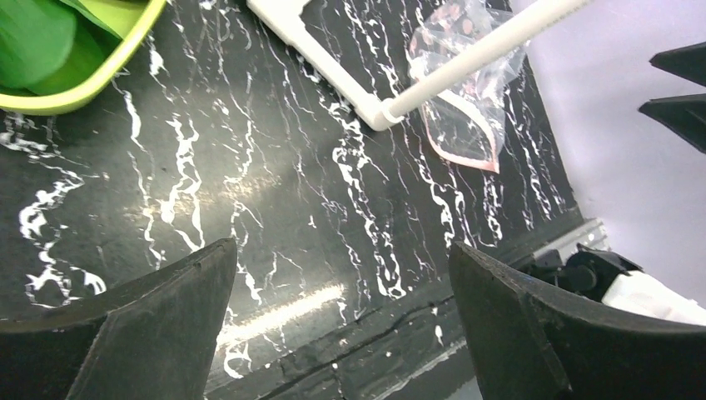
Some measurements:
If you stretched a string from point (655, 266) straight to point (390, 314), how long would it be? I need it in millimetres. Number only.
610
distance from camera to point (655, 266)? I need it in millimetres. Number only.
714
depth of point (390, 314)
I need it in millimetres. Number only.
478
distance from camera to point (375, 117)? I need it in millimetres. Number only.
488
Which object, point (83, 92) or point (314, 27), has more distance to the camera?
point (314, 27)
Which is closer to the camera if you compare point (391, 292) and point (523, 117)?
point (391, 292)
